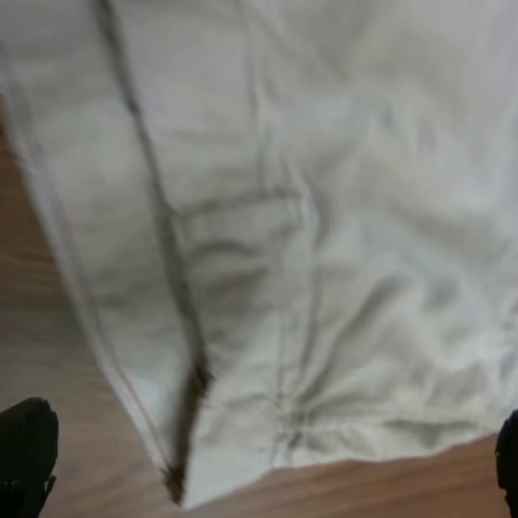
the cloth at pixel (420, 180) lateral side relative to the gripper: right
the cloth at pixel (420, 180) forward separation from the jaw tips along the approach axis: 14.5 cm
